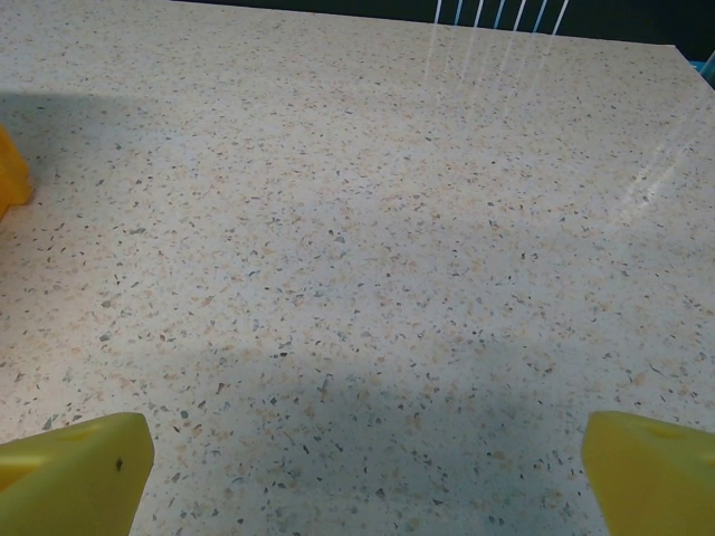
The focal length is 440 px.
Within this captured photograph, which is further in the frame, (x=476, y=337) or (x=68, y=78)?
(x=68, y=78)

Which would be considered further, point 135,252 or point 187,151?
point 187,151

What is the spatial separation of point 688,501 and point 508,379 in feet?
0.39

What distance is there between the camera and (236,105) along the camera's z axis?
29.4 cm

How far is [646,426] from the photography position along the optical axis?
0.266ft

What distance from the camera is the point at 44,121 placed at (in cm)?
26.9

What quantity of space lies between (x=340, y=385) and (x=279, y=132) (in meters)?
0.17

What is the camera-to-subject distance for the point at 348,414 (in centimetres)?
16.7

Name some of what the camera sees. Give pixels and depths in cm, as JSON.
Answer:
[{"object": "orange bin", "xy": [10, 173], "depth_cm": 21.1}]

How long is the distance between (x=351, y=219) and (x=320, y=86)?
138mm

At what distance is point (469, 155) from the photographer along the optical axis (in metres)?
0.28

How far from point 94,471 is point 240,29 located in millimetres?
382

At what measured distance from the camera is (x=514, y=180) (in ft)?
0.87

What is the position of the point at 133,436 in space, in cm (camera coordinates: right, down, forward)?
(-4.5, 3.3, 8.7)

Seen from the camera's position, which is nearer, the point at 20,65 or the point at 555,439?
the point at 555,439

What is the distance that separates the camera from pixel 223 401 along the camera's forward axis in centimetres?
16.7

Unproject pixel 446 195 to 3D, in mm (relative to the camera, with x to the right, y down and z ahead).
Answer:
(50, -44, 251)

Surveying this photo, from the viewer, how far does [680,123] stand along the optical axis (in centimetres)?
32.2
